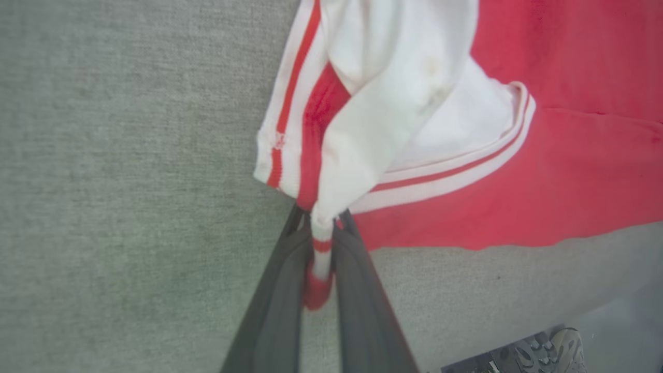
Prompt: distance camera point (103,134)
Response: about 3.7 inches

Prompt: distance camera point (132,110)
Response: about 3.8 inches

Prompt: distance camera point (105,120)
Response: about 3.7 inches

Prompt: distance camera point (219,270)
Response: about 4.3 inches

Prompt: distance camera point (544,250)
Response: about 7.0 inches

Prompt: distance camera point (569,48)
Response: about 6.3 inches

